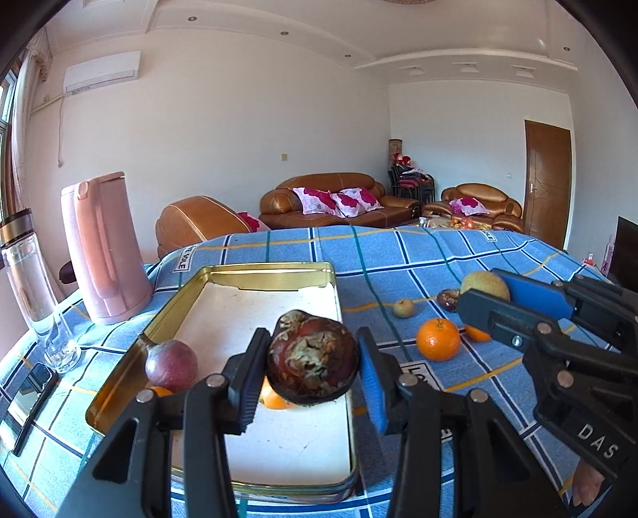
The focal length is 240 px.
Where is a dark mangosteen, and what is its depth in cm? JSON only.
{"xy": [312, 363], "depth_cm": 9.2}
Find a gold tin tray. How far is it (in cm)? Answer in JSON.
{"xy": [275, 270], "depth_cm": 34.5}
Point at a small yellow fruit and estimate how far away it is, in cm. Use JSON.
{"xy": [404, 308], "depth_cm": 28.6}
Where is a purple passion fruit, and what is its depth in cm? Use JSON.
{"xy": [172, 365], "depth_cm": 16.6}
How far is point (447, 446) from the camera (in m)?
0.13
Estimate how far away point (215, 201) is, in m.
1.34
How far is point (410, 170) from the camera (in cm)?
355.2
